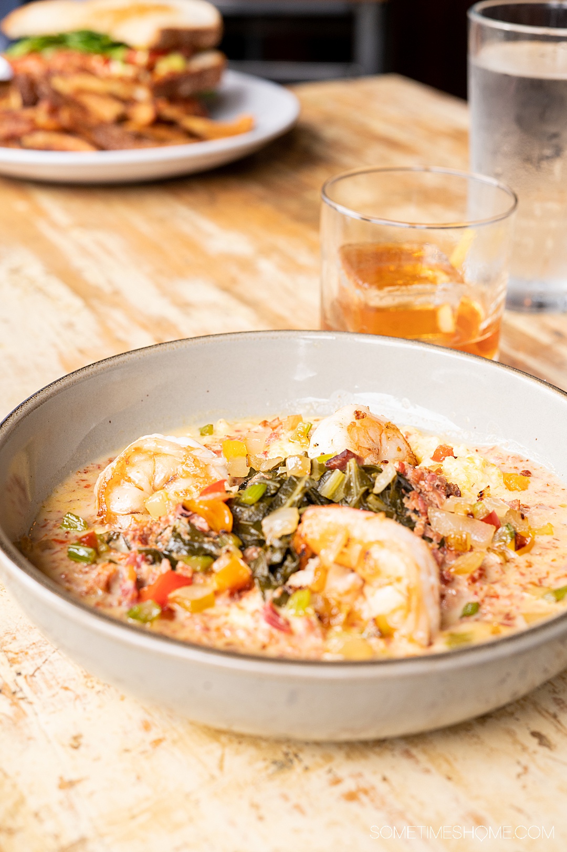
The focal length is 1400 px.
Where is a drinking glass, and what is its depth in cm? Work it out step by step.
Location: (416, 255)
Edges: (321, 225), (505, 284)
Size in pixels = √((505 − 321)² + (284 − 225)²) = 193 px
Actual size ≈ 9.0 cm
Distance from the camera = focal length × actual size / size in pixels = 1400 × 9.0 / 193 = 65.3 cm
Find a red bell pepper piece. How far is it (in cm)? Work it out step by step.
Location: (164, 587)
Edges: (140, 600), (189, 577)
Size in pixels = √((189 − 140)² + (600 − 577)²) = 54 px
Actual size ≈ 1.9 cm
Distance from the camera = focal length × actual size / size in pixels = 1400 × 1.9 / 54 = 49.3 cm
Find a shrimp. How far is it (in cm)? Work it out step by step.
Location: (376, 569)
Edges: (310, 508), (437, 626)
Size in pixels = √((437 − 310)² + (626 − 508)²) = 173 px
Actual size ≈ 5.7 cm
Distance from the camera = focal length × actual size / size in pixels = 1400 × 5.7 / 173 = 46.1 cm
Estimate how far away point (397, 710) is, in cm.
42.7
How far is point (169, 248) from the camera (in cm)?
82.5
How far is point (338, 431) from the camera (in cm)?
53.7
